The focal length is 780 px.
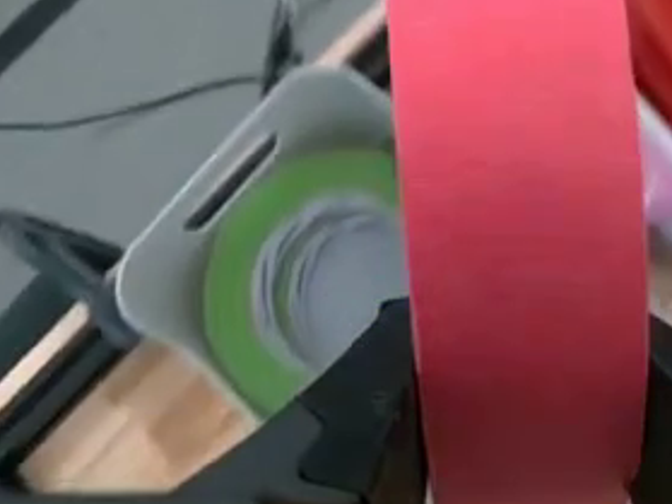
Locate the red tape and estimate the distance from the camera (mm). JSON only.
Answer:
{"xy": [507, 131], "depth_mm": 76}

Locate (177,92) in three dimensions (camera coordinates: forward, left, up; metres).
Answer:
(1.452, 0.280, 0.289)

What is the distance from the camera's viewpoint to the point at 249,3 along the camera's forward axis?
4.751 feet

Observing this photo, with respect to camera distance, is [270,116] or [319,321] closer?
[270,116]

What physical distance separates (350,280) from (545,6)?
0.30 metres

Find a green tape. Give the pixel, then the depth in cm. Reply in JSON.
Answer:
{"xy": [290, 261], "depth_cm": 36.5}

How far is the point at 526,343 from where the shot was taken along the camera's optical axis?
0.08 m

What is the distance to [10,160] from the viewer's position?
1523 mm

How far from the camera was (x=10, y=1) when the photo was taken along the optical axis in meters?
1.61

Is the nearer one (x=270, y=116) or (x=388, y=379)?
(x=388, y=379)

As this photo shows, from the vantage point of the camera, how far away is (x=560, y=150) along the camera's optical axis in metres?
0.08

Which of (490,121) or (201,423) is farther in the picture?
(201,423)

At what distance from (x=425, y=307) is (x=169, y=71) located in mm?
1457

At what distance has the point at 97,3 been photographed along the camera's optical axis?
1.55 m

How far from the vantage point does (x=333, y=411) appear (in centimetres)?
7.5

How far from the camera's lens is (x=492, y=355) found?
0.267 feet

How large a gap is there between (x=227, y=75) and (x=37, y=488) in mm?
1100

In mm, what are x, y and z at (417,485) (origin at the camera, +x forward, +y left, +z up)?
(85, -9, -25)

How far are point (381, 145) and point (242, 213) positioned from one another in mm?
69
